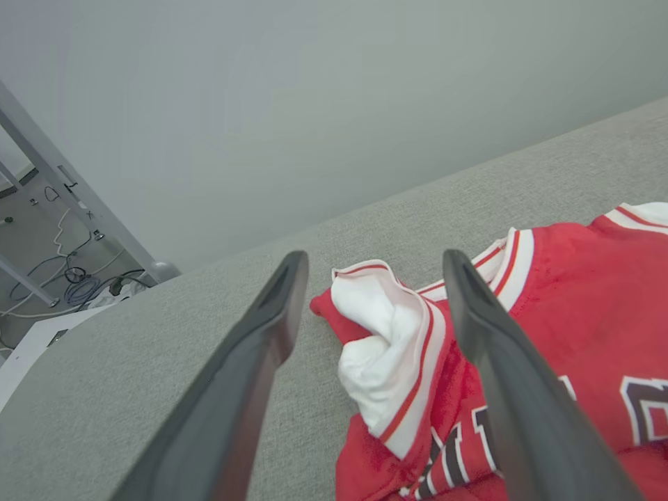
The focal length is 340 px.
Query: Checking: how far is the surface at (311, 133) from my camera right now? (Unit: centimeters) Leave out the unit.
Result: 52.8
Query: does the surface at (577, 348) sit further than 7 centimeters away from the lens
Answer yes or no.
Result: Yes.
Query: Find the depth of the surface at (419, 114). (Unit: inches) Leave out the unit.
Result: 20.7
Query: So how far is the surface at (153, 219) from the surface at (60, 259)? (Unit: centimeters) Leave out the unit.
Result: 112.1
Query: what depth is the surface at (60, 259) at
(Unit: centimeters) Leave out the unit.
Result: 140.2
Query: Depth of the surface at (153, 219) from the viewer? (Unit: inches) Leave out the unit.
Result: 23.4
